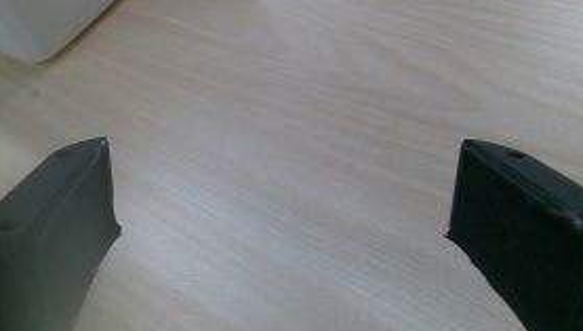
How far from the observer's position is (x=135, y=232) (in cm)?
18.9

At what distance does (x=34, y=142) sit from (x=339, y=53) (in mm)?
161

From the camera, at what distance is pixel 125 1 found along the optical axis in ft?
0.886

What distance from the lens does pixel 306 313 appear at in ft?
0.555

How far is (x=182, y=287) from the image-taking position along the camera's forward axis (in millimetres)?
176

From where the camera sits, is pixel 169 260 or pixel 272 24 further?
pixel 272 24

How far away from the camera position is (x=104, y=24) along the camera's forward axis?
0.852 feet

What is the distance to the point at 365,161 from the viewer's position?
0.657ft

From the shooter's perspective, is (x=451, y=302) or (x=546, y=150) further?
(x=546, y=150)

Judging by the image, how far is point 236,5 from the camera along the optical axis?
0.259 m

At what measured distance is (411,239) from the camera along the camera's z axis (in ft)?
0.594

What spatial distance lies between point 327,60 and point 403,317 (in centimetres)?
12.6

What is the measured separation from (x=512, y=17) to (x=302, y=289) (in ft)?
0.567

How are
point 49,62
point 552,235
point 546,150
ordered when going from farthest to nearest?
point 49,62
point 546,150
point 552,235

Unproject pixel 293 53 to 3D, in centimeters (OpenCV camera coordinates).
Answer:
(0.1, -5.8, 23.6)

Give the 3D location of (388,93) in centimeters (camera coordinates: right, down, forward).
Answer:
(4.5, -3.4, 21.8)

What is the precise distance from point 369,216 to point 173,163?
0.089 m

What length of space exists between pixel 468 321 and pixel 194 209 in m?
0.109

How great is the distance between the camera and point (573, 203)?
0.255 feet

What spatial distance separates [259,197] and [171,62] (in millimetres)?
97

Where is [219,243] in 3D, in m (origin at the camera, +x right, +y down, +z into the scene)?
(-0.029, 0.031, 0.185)

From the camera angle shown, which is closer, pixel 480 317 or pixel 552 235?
pixel 552 235

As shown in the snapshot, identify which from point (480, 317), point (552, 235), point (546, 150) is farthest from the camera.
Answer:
point (546, 150)
